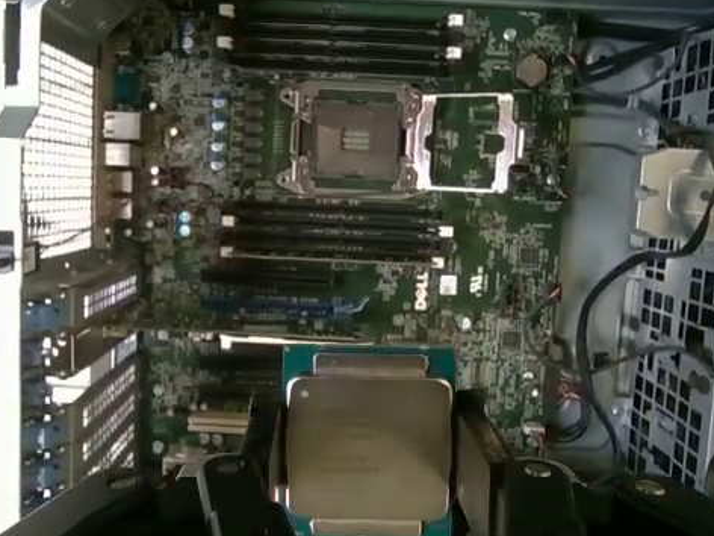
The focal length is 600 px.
> I'm trying to figure out if the surface at (359, 217) or the surface at (448, 398) is closer to the camera. Which?
The surface at (448, 398)
> Let me know the depth of the surface at (687, 146).
339 mm
> Along the viewing direction, how far away is the surface at (419, 277)?
414 mm
> What depth does the camera see the surface at (286, 486) at?
159 mm
